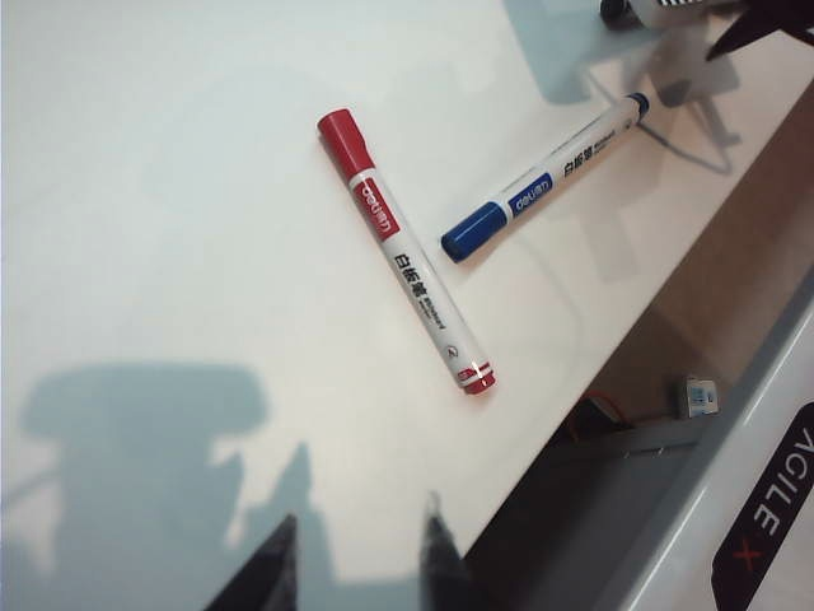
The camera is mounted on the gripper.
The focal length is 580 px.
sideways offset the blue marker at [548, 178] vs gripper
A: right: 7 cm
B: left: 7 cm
A
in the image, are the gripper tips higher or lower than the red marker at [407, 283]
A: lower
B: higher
A
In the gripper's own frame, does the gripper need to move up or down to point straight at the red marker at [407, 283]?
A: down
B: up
A
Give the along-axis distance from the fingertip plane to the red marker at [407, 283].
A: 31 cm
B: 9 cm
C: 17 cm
C
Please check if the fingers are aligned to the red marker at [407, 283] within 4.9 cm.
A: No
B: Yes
B
